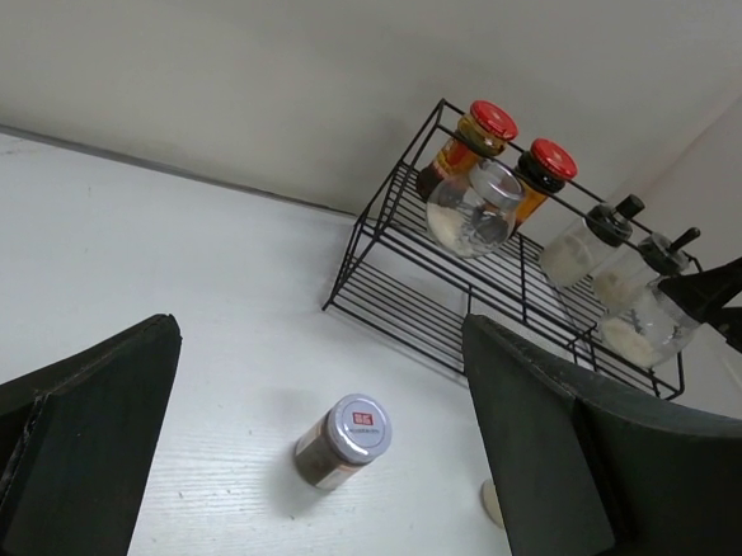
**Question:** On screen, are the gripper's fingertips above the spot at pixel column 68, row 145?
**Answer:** No.

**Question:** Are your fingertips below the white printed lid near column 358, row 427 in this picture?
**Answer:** No.

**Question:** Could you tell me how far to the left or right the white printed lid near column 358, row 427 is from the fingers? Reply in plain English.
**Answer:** Relative to the jaws, the side-to-side position of the white printed lid near column 358, row 427 is 1.0 inches to the right.

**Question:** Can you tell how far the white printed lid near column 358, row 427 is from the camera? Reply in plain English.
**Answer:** The camera is separated from the white printed lid near column 358, row 427 by 17.7 inches.

